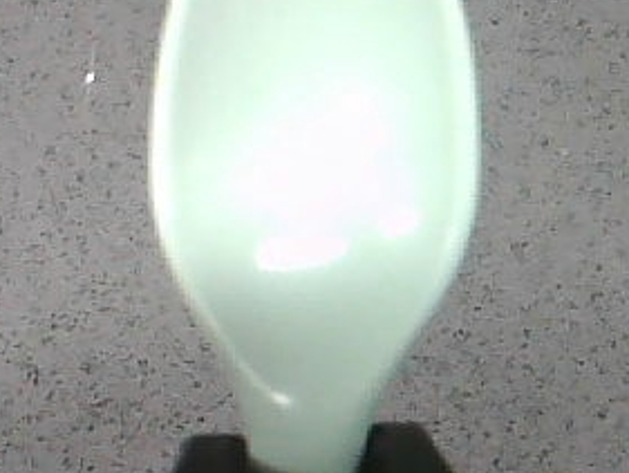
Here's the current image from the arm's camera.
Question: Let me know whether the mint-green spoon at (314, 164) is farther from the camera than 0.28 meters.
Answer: No.

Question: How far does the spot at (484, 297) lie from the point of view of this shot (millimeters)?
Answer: 434

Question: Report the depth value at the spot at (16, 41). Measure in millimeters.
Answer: 470

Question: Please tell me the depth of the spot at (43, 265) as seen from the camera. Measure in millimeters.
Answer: 431

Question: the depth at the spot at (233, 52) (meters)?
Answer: 0.128

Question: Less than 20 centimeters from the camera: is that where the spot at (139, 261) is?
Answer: No.

